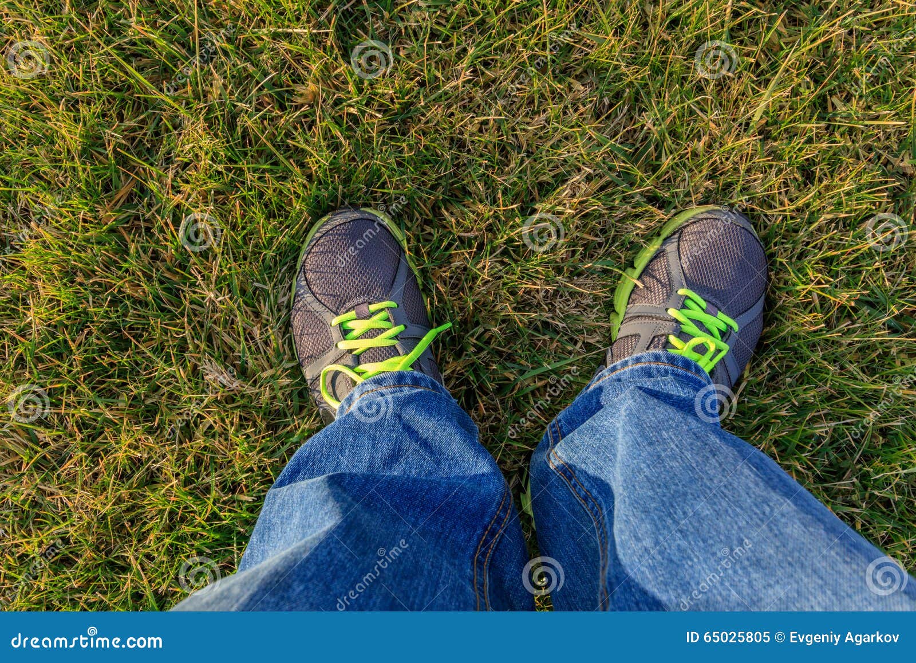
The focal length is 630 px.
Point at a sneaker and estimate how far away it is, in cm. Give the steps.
Location: (358, 307)
Opposite edges: (334, 417), (355, 208)
Size in pixels = √((355 - 334)² + (417 - 208)²) = 210 px
Real size ≈ 17.3 cm
Depth = focal length × real size / size in pixels = 630 × 17.3 / 210 = 51.9 cm
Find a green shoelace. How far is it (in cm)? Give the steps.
Location: (373, 342)
Opposite edges: (322, 373), (449, 322)
Size in pixels = √((449 - 322)² + (373 - 322)²) = 137 px
Real size ≈ 11.2 cm
Depth = focal length × real size / size in pixels = 630 × 11.2 / 137 = 51.5 cm
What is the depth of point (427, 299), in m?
0.530
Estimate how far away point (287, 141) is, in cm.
50.8
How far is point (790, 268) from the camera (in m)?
0.521
